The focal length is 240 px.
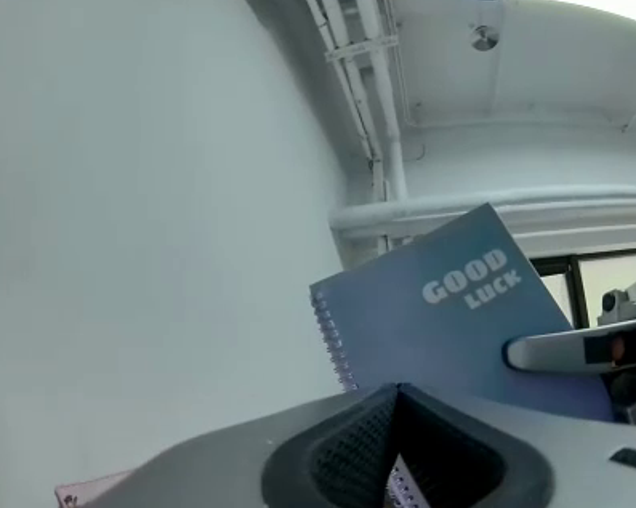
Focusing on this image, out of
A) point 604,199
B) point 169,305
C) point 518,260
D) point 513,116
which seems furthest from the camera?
point 513,116

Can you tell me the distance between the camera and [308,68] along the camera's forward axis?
57.90 inches

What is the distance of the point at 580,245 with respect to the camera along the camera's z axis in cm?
129.3

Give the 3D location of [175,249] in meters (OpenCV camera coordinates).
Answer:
(-0.383, -0.015, 0.642)

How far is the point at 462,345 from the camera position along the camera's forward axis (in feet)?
0.48

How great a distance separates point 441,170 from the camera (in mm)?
1762

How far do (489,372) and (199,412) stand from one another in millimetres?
741

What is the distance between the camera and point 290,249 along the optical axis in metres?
1.19

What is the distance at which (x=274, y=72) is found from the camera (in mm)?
1113

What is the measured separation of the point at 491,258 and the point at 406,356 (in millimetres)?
107

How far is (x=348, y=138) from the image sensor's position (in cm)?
220.4

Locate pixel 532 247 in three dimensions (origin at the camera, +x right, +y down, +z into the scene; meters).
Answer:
(1.785, -0.075, 1.509)

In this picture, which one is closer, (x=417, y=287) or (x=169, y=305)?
(x=417, y=287)

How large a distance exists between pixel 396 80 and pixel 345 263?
150.3cm

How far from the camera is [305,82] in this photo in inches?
56.27

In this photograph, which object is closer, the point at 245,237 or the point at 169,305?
the point at 169,305

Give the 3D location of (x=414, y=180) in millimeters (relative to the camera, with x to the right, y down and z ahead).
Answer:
(765, -624, 1832)

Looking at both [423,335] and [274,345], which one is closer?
[423,335]

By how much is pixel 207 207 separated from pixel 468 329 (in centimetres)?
78.4

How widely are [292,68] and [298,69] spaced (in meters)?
0.09

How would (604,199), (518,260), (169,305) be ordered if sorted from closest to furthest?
(518,260) < (169,305) < (604,199)

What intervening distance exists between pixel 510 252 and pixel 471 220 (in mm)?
45

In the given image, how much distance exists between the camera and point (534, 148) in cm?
146.5
